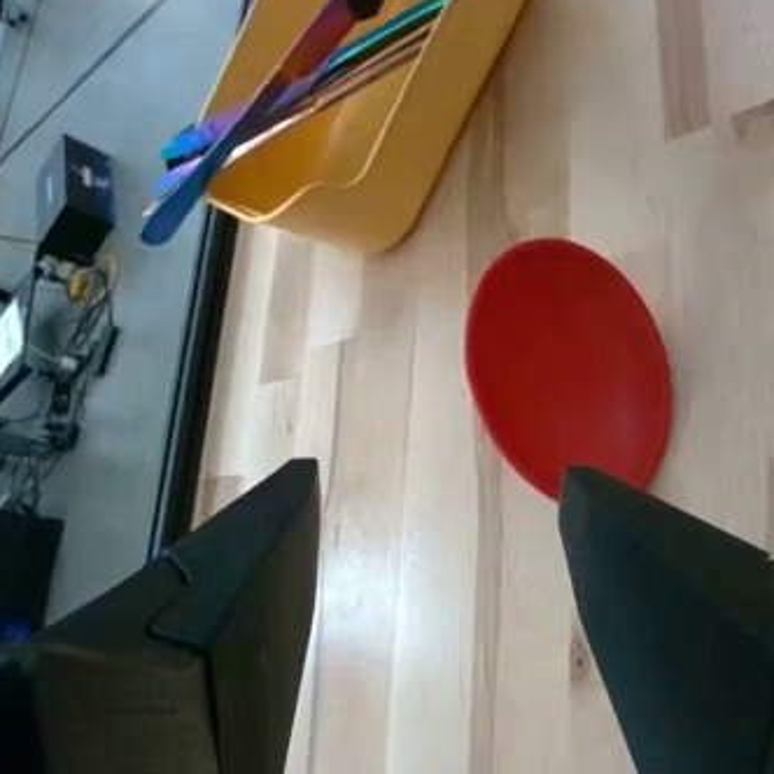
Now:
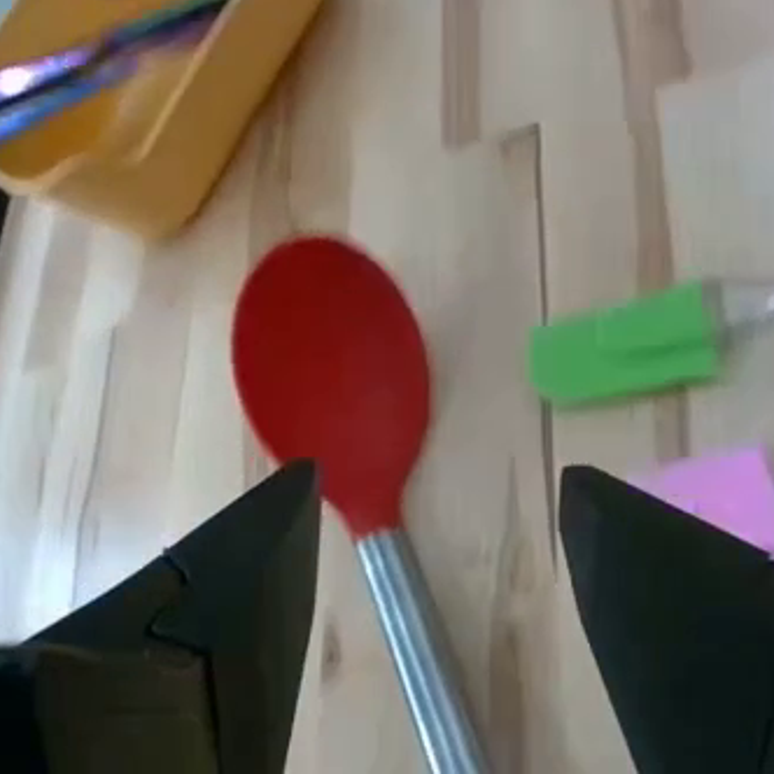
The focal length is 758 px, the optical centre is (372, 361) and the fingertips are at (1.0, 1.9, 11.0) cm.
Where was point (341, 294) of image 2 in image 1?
[572, 295]
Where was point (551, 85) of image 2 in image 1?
out of view
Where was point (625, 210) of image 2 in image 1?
out of view
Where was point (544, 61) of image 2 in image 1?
out of view
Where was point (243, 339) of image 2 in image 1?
[475, 344]
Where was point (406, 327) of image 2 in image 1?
[643, 325]
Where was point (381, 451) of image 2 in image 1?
[622, 452]
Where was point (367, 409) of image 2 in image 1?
[604, 410]
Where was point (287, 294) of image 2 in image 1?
[517, 298]
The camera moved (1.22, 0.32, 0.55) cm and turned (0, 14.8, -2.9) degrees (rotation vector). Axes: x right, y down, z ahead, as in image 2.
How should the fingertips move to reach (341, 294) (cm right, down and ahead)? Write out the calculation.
Match in image 1: (572, 295)
Lens distortion: small
Without the rotation = (572, 295) rotated by (0, -14.8, 2.9) degrees = (375, 302)
Parallax in x = 375 - 341 = 34 px
Pixels from centre = 375 - 372 = 3 px
Depth = (focal length × move right - pixels from centre × move ahead) / parallax = (758 × 1.22 - 3 × 0.55) / 34 = (924.76 - 1.65) / 34 = 923.11 / 34 = 27.2 cm
Right of the camera = (x - centre x) × depth / focal length = (341 - 372) × 27.2 / 758 = -1.1 cm
Down from the camera = (y - centre y) × depth / focal length = (294 - 361) × 27.2 / 758 = -2.4 cm
Offset = (right, down, depth) - fingertips = (-1.1, -2.4, 27.2) - (1.0, 1.9, 11.0) = (-2.1, -4.3, 16.2) cm
Between the fingers? no
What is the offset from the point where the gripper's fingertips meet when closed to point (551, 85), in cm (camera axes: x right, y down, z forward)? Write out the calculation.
Match in image 1: out of view, so can't triangulate
Depth ≈ 30.1 cm
Right of the camera = (x - centre x) × depth / focal length = (551 - 372) × 30.1 / 758 = 7.1 cm
Down from the camera = (y - centre y) × depth / focal length = (85 - 361) × 30.1 / 758 = -11.0 cm
Offset = (right, down, depth) - fingertips = (7.1, -11.0, 30.1) - (1.0, 1.9, 11.0) = (6.1, -12.9, 19.1) cm
Between the fingers? no
